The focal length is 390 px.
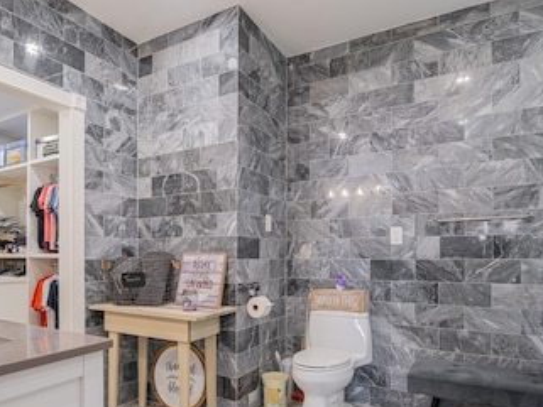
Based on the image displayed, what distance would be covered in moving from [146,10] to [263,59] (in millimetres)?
839

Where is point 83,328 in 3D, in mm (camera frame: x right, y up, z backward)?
(-1254, -845, -2476)

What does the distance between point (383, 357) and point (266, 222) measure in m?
1.28

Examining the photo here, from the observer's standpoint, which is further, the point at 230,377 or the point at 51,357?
the point at 230,377

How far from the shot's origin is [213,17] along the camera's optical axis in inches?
110

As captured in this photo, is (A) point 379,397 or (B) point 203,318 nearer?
(B) point 203,318

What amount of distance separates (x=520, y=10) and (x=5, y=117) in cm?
439

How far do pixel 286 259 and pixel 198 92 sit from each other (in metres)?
1.40

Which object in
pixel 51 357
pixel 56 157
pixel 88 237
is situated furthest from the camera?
pixel 56 157

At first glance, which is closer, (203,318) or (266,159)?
(203,318)

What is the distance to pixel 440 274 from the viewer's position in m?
2.58

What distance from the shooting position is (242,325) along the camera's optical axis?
2.46m

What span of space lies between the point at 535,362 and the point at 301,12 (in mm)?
2674

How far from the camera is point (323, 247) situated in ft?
9.80

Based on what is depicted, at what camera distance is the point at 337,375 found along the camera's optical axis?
2197 mm

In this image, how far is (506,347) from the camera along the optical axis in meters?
2.34

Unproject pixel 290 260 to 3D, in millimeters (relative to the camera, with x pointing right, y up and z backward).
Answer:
(145, -483, -3098)

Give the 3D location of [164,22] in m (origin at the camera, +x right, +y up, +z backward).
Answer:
(-0.75, 1.23, -2.88)

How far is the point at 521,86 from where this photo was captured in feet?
8.32

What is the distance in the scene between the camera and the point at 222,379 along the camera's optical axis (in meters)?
2.43

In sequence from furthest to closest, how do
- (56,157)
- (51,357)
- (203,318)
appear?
1. (56,157)
2. (203,318)
3. (51,357)

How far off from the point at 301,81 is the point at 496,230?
182 cm

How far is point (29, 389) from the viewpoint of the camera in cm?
73
